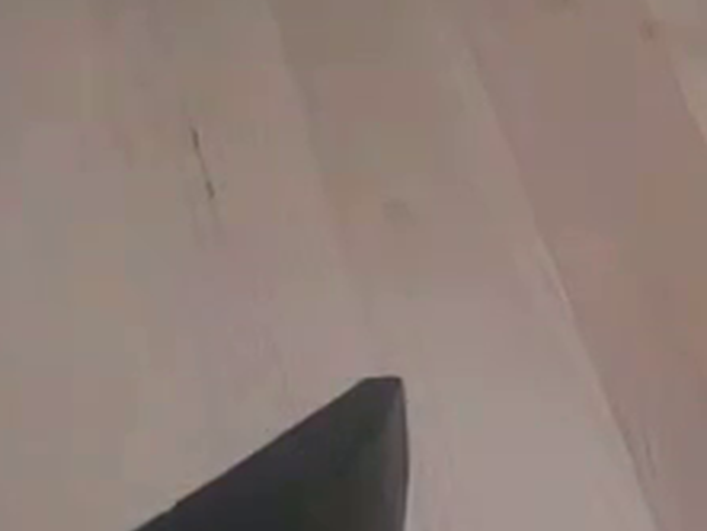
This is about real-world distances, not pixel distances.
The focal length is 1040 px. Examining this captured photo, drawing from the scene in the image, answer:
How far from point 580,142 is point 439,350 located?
66 millimetres

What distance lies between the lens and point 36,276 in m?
0.26

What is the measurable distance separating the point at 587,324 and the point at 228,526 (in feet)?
0.56

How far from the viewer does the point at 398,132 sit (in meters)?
0.27

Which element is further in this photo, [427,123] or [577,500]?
[427,123]

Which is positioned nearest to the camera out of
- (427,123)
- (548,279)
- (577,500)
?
(577,500)

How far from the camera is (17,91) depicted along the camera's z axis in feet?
0.94

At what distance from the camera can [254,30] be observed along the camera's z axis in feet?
0.95

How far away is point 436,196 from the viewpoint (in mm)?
255

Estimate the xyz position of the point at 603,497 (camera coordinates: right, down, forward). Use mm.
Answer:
(53, 49, 213)

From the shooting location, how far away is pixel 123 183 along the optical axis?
26.9 cm

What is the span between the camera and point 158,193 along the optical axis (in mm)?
266

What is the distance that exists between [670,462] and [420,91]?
0.378ft

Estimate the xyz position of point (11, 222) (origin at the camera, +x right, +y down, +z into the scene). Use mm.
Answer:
(-80, -10, 268)

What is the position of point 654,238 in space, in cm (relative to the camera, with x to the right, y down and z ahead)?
(7.2, -0.7, 24.1)

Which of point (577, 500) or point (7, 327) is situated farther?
point (7, 327)

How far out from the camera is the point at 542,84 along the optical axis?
0.880ft

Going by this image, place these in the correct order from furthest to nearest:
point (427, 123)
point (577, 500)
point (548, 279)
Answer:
point (427, 123) > point (548, 279) > point (577, 500)

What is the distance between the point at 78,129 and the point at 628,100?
140 mm

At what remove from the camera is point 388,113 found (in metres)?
0.27

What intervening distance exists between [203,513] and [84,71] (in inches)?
9.01

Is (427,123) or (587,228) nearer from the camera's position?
(587,228)
